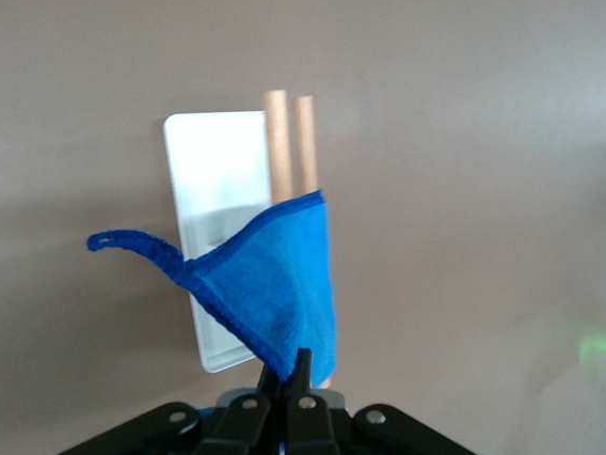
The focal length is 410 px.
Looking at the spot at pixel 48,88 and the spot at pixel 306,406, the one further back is the spot at pixel 48,88.
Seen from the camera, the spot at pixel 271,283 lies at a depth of 15.6 centimeters.
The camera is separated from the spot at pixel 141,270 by 35.8 centimeters.
